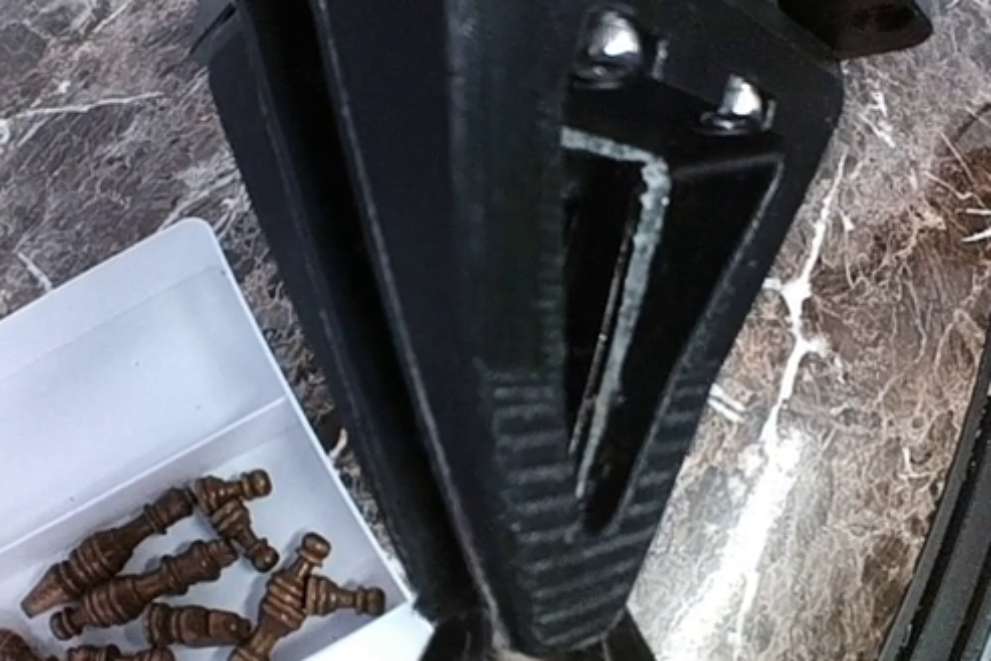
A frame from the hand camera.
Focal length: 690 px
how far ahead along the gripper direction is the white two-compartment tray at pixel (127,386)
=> 13.8cm
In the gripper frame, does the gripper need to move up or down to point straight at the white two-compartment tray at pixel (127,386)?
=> down
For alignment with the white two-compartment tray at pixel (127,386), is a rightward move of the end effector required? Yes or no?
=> no
